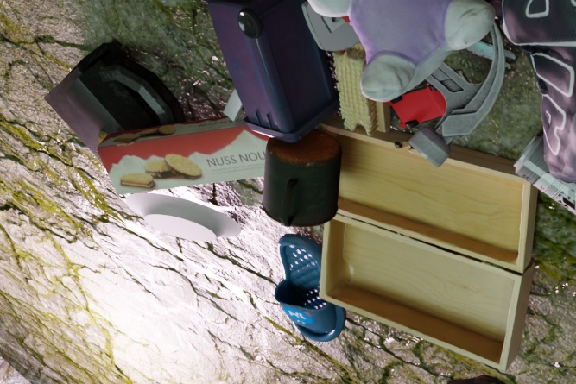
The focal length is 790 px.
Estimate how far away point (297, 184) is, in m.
0.808
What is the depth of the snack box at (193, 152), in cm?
95.2
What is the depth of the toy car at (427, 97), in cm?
77.9
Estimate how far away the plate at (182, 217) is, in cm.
114.9
